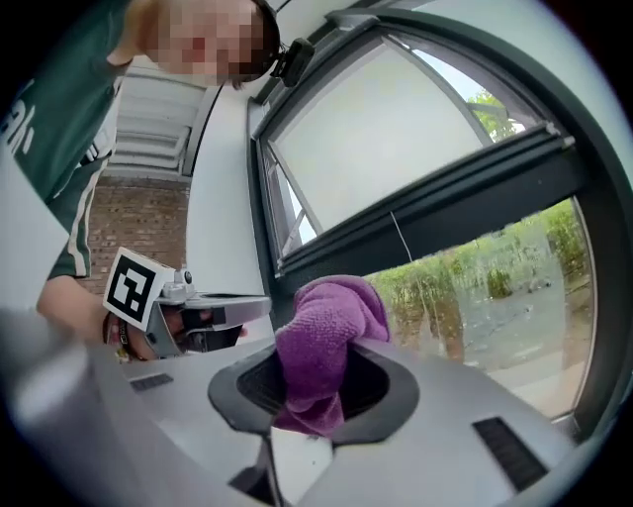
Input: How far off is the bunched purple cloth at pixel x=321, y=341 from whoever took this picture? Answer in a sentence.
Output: The distance between the lens and the bunched purple cloth at pixel x=321, y=341 is 7.2 cm.
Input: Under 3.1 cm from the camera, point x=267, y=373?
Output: no
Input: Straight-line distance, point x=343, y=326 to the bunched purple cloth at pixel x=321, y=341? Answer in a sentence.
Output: A straight line from point x=343, y=326 to the bunched purple cloth at pixel x=321, y=341 would be 1.4 cm long.
